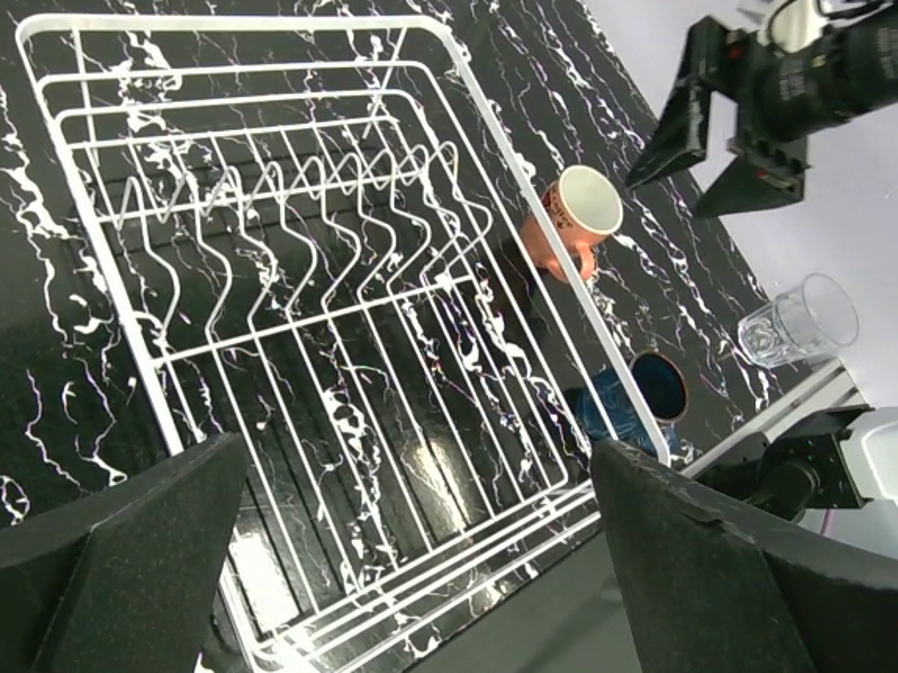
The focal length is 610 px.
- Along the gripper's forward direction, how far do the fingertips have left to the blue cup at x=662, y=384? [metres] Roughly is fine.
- 0.25 metres
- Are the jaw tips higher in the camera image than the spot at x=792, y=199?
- No
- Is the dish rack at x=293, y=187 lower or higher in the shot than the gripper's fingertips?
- Higher
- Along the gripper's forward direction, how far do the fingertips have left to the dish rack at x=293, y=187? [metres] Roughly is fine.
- 0.37 metres
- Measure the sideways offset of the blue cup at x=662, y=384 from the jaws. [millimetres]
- Right 203 millimetres
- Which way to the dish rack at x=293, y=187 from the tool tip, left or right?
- Left
